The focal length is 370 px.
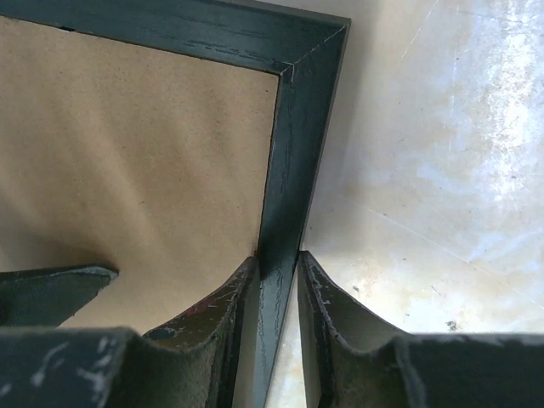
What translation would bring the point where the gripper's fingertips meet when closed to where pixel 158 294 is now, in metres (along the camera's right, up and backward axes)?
(-0.057, -0.022, -0.030)

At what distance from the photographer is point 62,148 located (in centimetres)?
14.5

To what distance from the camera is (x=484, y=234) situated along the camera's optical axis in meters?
0.12

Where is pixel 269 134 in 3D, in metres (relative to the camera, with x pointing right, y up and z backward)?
(-0.001, 0.022, -0.116)

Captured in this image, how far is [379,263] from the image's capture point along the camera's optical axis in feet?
0.46

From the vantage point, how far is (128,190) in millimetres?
148

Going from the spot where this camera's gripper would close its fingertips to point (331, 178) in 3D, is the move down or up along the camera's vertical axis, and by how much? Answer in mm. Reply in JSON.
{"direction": "up", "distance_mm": 30}

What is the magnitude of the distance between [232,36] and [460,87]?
0.213 ft

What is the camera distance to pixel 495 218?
11.7cm

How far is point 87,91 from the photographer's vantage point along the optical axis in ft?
0.41

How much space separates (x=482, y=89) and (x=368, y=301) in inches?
3.61

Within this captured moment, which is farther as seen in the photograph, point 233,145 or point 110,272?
point 110,272

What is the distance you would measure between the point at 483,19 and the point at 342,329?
0.08 metres

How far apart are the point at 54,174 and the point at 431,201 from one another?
147 millimetres

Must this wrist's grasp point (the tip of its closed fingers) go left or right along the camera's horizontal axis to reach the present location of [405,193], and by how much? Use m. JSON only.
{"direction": "right", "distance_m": 0.042}

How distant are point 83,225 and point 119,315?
59mm

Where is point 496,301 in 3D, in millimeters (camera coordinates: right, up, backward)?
(86, -37, -135)

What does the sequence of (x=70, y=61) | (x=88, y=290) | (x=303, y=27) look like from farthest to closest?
(x=88, y=290)
(x=70, y=61)
(x=303, y=27)

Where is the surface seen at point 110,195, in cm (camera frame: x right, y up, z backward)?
(-6.5, 0.3, -15.2)

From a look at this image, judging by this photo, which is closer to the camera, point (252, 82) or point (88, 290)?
point (252, 82)

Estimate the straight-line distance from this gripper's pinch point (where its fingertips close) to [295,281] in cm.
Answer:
1.4

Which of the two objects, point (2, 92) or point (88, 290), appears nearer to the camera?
point (2, 92)

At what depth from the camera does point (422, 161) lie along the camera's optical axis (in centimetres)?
11.3

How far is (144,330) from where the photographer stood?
0.650 feet

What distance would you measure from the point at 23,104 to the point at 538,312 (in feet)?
0.68

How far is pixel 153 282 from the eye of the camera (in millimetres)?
175

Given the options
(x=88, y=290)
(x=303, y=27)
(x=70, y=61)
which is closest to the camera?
(x=303, y=27)
